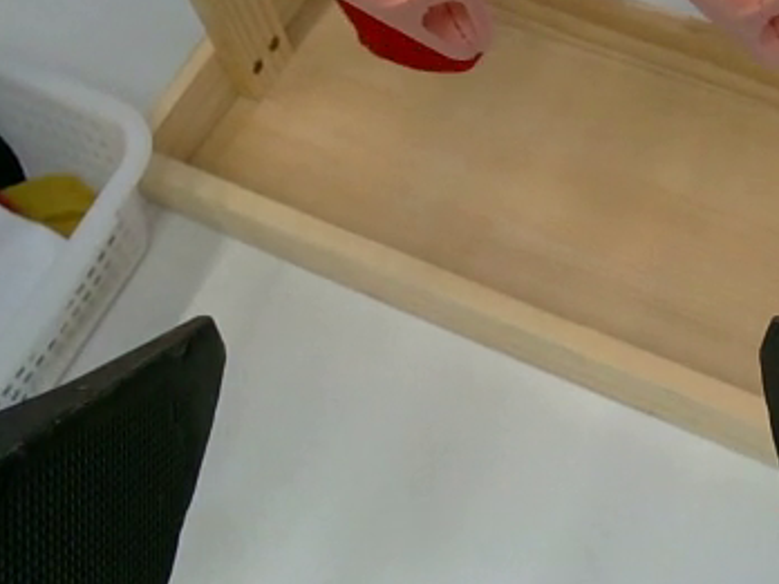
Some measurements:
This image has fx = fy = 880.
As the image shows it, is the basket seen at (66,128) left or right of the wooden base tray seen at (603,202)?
left
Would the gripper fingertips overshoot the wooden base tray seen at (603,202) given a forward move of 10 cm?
no
